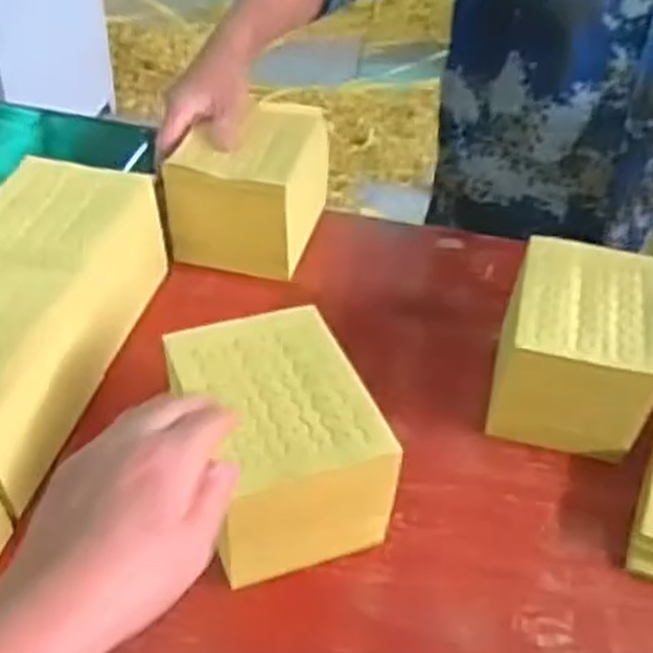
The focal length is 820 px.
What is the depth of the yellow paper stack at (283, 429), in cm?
58.7
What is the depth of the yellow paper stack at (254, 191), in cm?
82.9
